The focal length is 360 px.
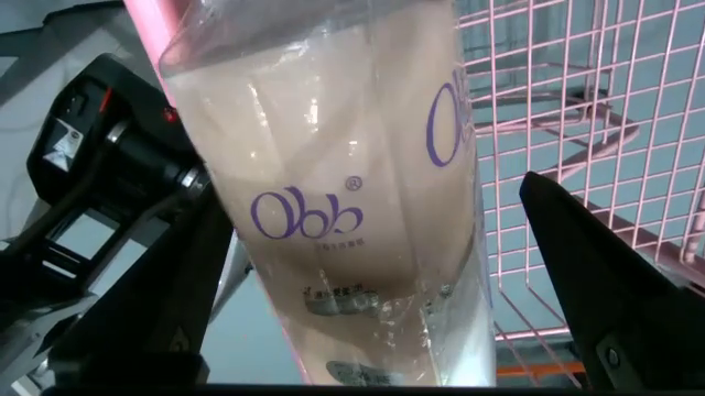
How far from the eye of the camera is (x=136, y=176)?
0.63m

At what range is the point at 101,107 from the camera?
574 mm

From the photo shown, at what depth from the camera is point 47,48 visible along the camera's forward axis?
0.51 meters

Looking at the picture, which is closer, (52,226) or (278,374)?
(52,226)

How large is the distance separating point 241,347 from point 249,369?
0.373 feet

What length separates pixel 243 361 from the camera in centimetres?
105.3

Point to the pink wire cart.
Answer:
(573, 99)

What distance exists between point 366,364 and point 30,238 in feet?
1.84

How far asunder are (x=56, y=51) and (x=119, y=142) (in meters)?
0.15

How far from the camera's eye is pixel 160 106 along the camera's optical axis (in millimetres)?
572

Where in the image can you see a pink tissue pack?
(354, 165)

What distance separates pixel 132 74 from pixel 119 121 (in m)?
0.09

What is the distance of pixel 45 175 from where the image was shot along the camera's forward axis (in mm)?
634

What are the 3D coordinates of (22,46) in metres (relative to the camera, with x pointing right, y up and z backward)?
(-0.476, 0.221, -0.526)

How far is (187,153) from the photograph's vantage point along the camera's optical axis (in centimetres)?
63.0

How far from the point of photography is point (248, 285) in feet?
2.85

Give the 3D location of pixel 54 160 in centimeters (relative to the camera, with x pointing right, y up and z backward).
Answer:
(-52.0, 6.7, -63.4)
